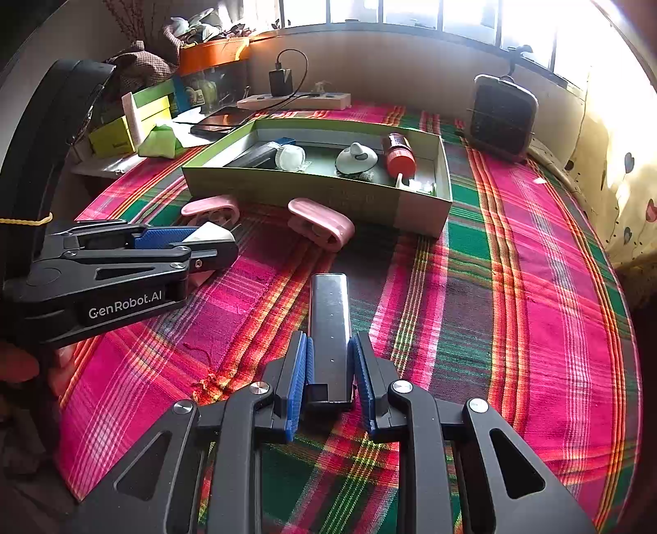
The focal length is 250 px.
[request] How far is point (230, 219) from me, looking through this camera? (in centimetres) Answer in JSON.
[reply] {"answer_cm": 19.0}
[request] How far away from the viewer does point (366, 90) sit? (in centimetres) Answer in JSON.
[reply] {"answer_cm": 49.3}
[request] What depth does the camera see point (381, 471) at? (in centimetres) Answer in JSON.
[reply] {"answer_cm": 8.6}
